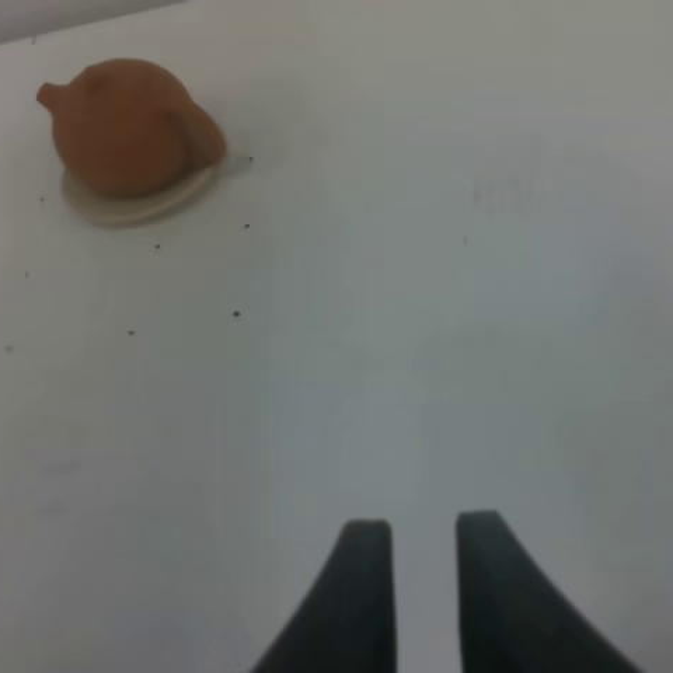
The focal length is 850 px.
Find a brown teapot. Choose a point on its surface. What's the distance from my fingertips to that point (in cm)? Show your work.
Where the fingertips would meet: pixel (404, 550), depth ≈ 12.0 cm
Brown teapot: pixel (125, 126), depth ≈ 50.4 cm
Forward = object depth − fingertip depth = 50.4 − 12.0 = 38.4 cm
Right of the fingertips ≈ -15.6 cm
Down from the fingertips ≈ -15.3 cm
Straight-line distance = √(forward² + right² + down²) = √(38.4² + (-15.6)² + (-15.3)²) = 44.2 cm
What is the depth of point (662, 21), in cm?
56.5
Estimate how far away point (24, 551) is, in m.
0.411
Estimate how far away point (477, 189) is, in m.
0.502
